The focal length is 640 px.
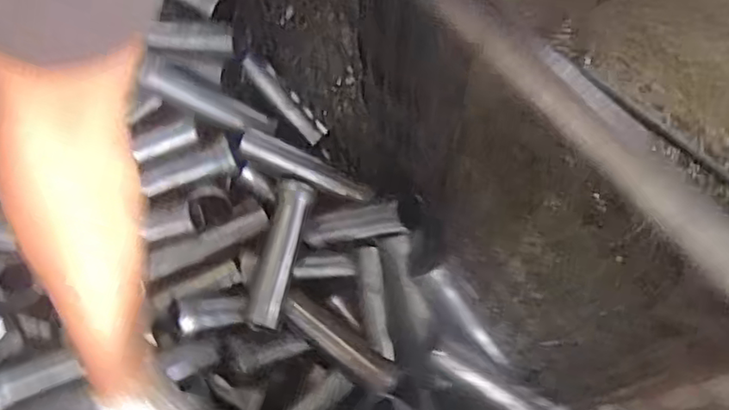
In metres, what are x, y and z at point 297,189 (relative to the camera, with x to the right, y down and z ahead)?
(-0.087, -0.021, 0.839)

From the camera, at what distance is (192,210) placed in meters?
0.856

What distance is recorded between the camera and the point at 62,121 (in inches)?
15.41

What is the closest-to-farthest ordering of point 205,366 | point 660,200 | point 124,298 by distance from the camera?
point 660,200 < point 124,298 < point 205,366

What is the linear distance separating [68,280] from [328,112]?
1.612ft

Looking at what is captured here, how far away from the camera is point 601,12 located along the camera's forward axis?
1.295 meters

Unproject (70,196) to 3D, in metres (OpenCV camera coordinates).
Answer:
(-0.195, -0.005, 0.424)

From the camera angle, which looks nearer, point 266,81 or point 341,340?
point 341,340

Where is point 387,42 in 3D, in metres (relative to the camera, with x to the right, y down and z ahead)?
(0.021, -0.146, 0.578)

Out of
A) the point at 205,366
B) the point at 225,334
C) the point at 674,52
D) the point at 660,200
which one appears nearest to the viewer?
the point at 660,200

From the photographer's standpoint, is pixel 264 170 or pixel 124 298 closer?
pixel 124 298

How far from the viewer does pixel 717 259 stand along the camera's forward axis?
37.7 centimetres

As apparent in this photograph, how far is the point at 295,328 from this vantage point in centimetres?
81.4

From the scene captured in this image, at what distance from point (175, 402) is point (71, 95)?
0.893 feet

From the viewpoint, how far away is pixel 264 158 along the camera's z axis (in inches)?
33.15

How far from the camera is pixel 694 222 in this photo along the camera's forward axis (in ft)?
1.263

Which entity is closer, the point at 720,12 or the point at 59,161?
the point at 59,161

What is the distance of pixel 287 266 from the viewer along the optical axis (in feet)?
2.643

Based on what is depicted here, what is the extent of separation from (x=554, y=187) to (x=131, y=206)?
1.197ft

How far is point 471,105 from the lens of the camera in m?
0.578

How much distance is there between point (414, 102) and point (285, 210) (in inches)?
11.28

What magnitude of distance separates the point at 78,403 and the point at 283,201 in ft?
1.117

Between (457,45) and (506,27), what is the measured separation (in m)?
0.120
